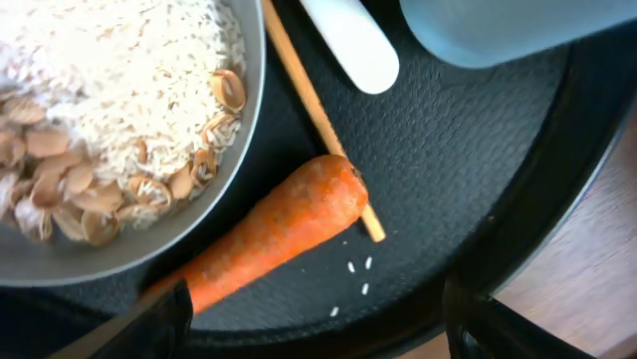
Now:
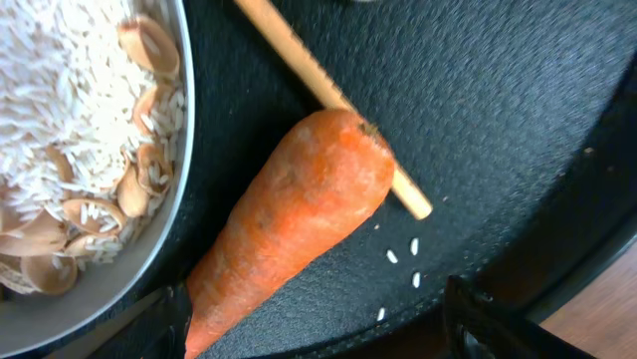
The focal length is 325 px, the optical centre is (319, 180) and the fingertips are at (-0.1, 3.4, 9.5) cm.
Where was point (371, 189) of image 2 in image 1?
[351, 209]
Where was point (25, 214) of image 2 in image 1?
[102, 180]
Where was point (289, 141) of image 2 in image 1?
[306, 168]
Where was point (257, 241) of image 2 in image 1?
[271, 230]
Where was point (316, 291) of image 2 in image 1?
[289, 284]
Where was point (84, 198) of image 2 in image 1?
[145, 178]
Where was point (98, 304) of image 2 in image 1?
[124, 260]
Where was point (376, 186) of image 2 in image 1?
[355, 208]
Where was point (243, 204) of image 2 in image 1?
[265, 204]
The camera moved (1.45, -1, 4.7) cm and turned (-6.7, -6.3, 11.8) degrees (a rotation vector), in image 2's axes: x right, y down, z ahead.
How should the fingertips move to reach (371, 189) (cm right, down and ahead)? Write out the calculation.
Same point in image 1: (351, 209)
Lens distortion: small
With the camera's turn undone = (351, 209) rotated by (6.7, 6.3, -11.8) degrees = (389, 160)
Parallax in y = 160 - 189 = -29 px
Pixels from centre = 160 - 180 = -20 px
Depth = (focal length · move down - pixels from centre · move ahead) / parallax = (325 · (-1) - (-20) · 4.7) / (-29) = (-325 - (-94)) / (-29) = -231 / (-29) = 8.0 cm
Right of the camera = (x - centre x) · depth / focal length = (371 - 319) · 8.0 / 325 = 1.3 cm
Down from the camera = (y - centre y) · depth / focal length = (189 - 180) · 8.0 / 325 = 0.2 cm
From the fingertips = (right, down, depth) - fingertips = (1.3, 0.2, 8.0) - (-0.1, 3.4, 9.5) = (1.4, -3.2, -1.5) cm
Would the fingertips close on that exact spot? no
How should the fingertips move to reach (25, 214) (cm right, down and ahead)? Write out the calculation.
Same point in image 1: (102, 180)
Lens distortion: small
With the camera's turn undone = (102, 180) rotated by (6.7, 6.3, -11.8) degrees = (151, 181)
Parallax in x = 151 - 25 = 126 px
Pixels from centre = 151 - 319 = -168 px
Depth = (focal length · move right - pixels from centre · move ahead) / parallax = (325 · 1.45 - (-168) · 4.7) / 126 = (471.25 - (-789.6)) / 126 = 1260.85 / 126 = 10.0 cm
Right of the camera ≈ -9.2 cm
Down from the camera ≈ 1.1 cm
From the fingertips = (right, down, depth) - fingertips = (-9.2, 1.1, 10.0) - (-0.1, 3.4, 9.5) = (-9.1, -2.3, 0.5) cm
Would the fingertips close on that exact spot? no
